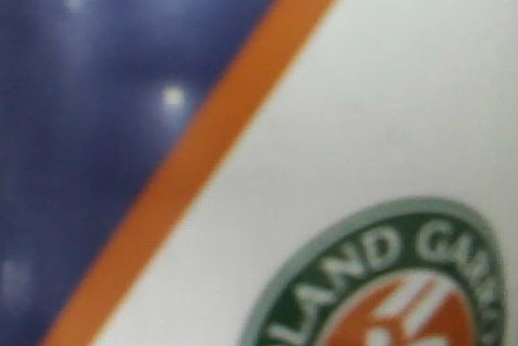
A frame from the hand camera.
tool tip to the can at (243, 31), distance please Approx. 2.8 in
